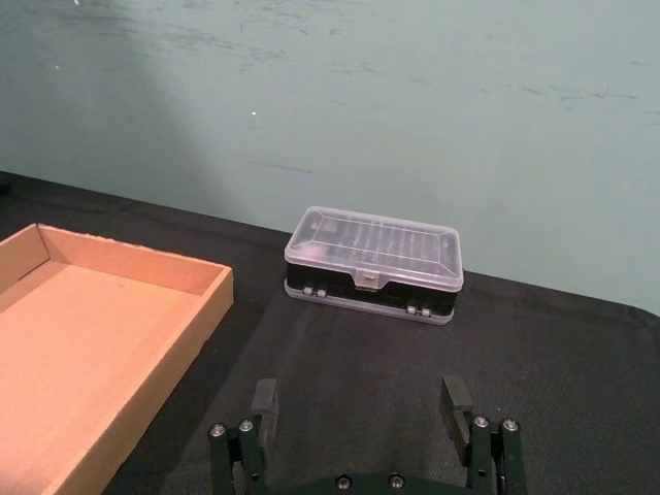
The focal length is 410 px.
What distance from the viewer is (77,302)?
13.82 inches

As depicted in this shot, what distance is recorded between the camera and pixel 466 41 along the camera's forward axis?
546 mm

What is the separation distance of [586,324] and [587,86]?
340 millimetres

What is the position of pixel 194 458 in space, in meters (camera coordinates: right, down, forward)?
(-0.083, 0.130, 0.249)

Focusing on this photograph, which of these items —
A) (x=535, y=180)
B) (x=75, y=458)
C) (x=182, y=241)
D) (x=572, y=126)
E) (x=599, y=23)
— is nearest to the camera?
(x=75, y=458)

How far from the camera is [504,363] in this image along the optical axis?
1.091 feet

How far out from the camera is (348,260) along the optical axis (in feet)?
1.17

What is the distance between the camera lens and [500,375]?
321mm

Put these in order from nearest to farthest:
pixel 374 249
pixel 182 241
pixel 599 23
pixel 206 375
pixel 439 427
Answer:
pixel 439 427 < pixel 206 375 < pixel 374 249 < pixel 182 241 < pixel 599 23

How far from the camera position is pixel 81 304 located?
349 millimetres

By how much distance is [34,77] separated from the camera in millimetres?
794

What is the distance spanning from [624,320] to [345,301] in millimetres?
271

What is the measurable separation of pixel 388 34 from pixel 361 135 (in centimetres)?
15.3

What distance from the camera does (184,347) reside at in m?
0.29

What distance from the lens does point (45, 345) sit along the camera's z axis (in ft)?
1.02

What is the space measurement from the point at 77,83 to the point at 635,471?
0.97m

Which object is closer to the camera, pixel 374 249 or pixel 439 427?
pixel 439 427

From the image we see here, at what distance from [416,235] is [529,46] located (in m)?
0.34

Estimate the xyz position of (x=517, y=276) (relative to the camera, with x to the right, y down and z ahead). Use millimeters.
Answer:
(336, 51, 722)

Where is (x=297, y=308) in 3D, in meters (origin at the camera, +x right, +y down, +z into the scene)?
(-0.028, 0.055, 0.368)

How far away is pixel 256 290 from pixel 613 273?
0.60 meters

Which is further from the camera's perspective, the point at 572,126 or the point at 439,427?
the point at 572,126

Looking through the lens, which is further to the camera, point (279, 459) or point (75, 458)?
point (279, 459)
